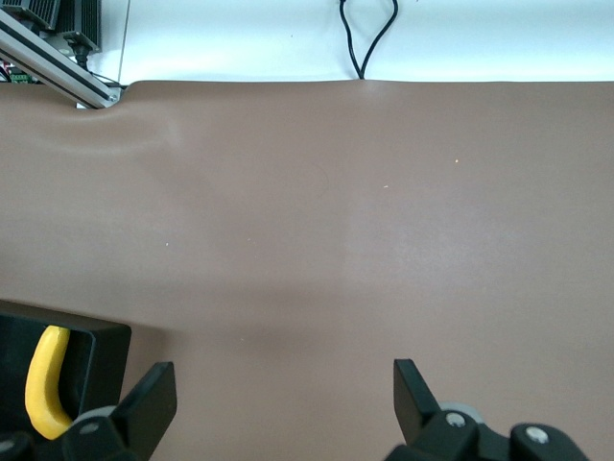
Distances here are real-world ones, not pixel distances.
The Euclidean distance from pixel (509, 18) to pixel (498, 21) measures 2 cm.
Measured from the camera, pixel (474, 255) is 54 cm away.
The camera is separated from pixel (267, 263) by 58 cm.
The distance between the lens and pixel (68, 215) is 64 cm.
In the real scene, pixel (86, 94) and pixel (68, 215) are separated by 21 cm, point to point.
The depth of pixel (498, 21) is 57 cm.
